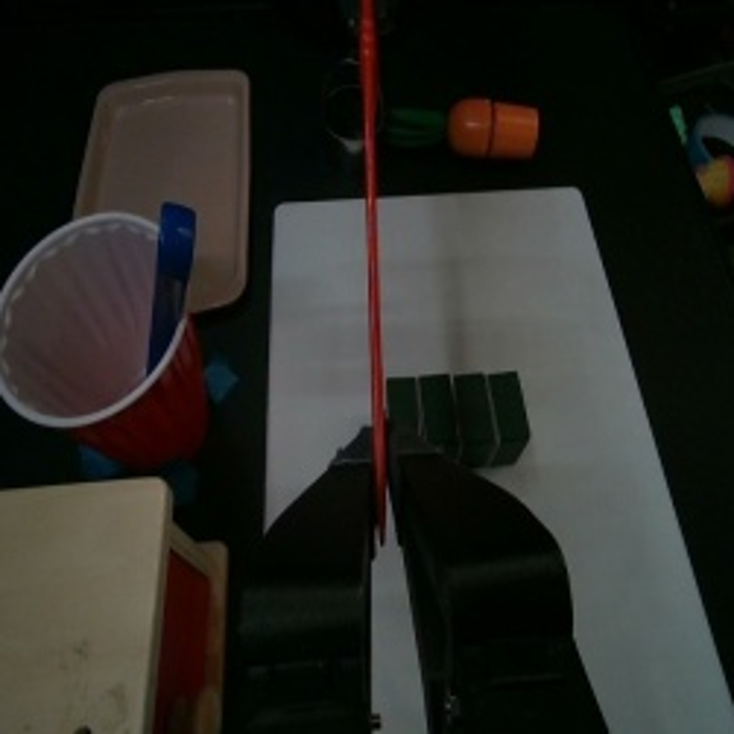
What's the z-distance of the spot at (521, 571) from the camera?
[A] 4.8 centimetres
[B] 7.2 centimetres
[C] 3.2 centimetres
[B] 7.2 centimetres
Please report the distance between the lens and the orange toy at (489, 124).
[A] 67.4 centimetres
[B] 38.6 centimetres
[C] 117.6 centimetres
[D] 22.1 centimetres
[B] 38.6 centimetres
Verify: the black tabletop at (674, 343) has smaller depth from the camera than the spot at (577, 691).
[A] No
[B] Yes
[A] No
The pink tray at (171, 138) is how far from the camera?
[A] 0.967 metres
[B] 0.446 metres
[B] 0.446 metres
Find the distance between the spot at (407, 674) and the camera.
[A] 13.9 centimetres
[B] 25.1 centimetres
[B] 25.1 centimetres
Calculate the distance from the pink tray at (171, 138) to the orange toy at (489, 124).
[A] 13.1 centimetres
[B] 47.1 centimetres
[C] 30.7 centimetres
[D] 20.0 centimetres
[C] 30.7 centimetres
